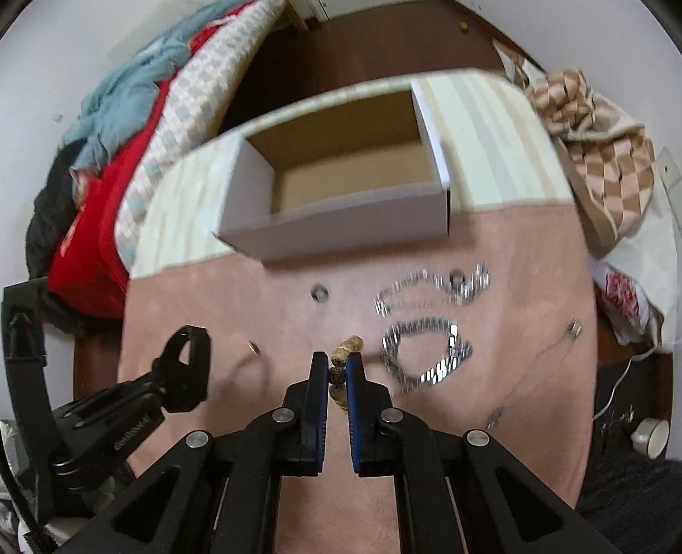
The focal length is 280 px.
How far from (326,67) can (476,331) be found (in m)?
1.469

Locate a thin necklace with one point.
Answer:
(560, 343)

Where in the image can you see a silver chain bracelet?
(428, 351)

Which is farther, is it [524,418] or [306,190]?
[306,190]

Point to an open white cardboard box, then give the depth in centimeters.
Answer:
[338, 207], 17.9 centimeters

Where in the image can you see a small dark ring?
[319,293]

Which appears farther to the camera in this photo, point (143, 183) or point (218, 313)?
point (143, 183)

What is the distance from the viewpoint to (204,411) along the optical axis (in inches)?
9.59

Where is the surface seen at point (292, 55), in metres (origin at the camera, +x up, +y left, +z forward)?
(1.396, 0.293, 1.325)

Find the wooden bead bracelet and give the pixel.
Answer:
(347, 345)

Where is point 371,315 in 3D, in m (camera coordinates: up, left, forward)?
(-0.030, -0.024, 0.219)

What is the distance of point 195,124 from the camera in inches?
19.58

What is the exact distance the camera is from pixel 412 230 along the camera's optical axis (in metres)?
0.209

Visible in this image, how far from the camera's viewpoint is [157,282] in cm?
33.1

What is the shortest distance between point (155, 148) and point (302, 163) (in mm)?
418

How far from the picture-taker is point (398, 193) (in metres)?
0.166

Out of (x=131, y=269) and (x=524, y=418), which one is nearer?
(x=524, y=418)

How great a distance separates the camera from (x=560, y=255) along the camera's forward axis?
0.583 ft

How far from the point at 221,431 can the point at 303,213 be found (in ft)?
0.731

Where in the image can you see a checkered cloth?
(600, 153)

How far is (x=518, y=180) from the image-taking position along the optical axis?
20.8 centimetres

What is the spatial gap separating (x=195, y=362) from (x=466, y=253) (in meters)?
0.230

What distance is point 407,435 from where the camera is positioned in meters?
0.061
